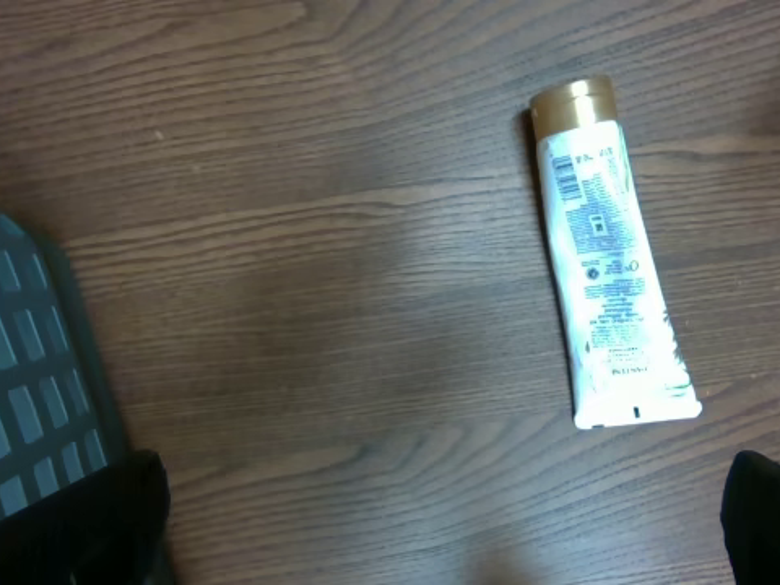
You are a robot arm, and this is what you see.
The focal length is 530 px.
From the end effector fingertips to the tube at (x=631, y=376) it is 25.4 centimetres.
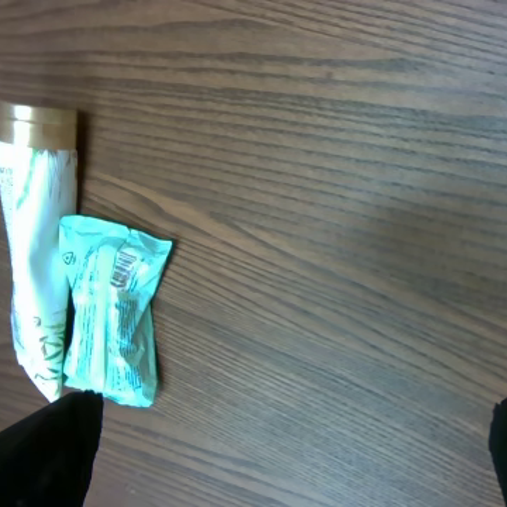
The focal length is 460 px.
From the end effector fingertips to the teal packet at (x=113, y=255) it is 24.0 centimetres.
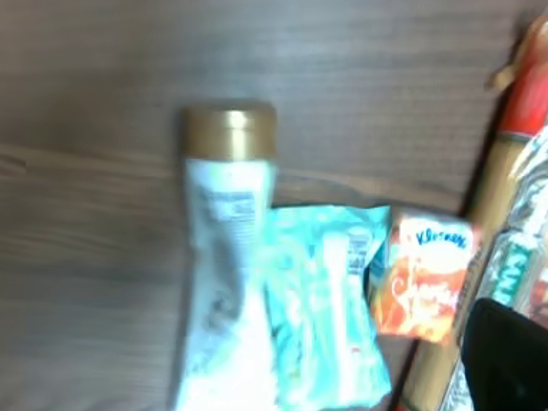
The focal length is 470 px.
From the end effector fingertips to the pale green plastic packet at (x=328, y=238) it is 18.5 centimetres.
